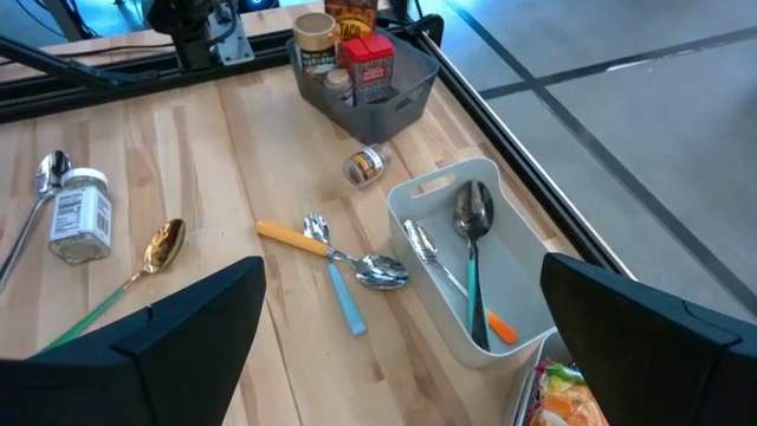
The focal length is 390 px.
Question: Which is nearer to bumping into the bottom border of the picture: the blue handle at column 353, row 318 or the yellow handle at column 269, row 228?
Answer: The blue handle

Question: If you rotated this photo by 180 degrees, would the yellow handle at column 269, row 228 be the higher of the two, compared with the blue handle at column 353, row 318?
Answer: No

